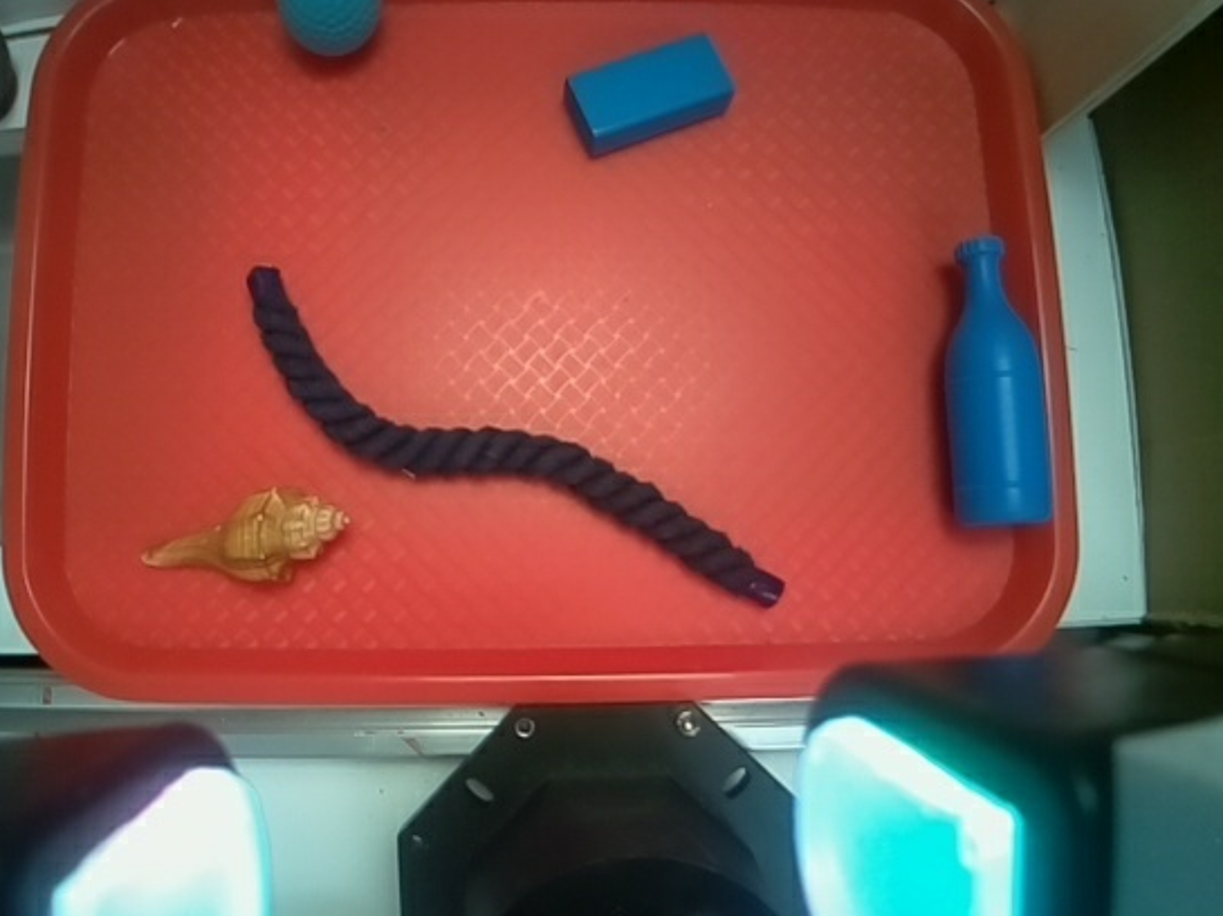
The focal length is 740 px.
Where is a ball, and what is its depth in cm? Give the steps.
Location: (328, 3)
Endpoints: (279, 11), (382, 11)
Span in the image = 382 − 279 = 103 px
Real span ≈ 4.1 cm
Depth = focal length × real span / span in the image = 740 × 4.1 / 103 = 29.5 cm
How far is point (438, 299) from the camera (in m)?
0.298
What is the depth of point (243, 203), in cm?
29.9
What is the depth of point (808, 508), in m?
0.298
